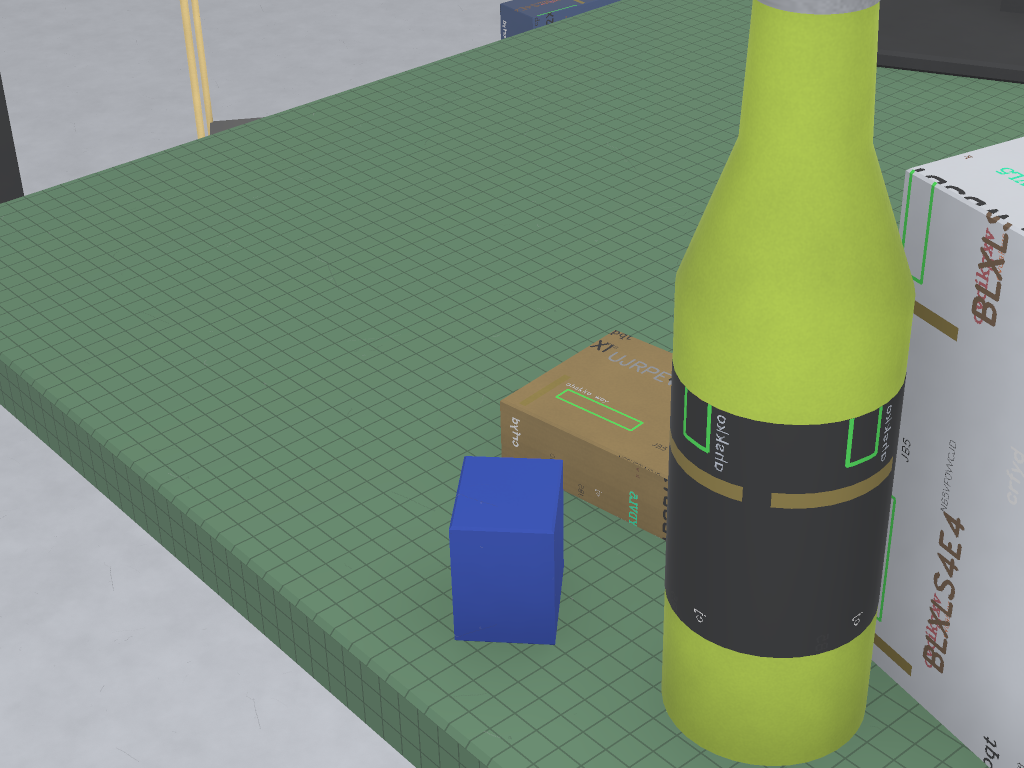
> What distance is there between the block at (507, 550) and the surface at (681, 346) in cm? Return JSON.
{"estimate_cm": 10.5}
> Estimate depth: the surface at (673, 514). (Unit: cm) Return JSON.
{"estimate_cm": 45.5}
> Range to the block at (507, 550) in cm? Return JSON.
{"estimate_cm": 50.0}
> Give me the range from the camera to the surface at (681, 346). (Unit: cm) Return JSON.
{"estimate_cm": 42.5}
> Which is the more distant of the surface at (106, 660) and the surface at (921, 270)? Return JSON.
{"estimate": "surface at (106, 660)"}
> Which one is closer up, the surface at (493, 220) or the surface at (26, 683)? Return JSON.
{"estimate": "surface at (493, 220)"}
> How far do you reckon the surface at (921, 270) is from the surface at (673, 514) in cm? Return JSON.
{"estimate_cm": 9.2}
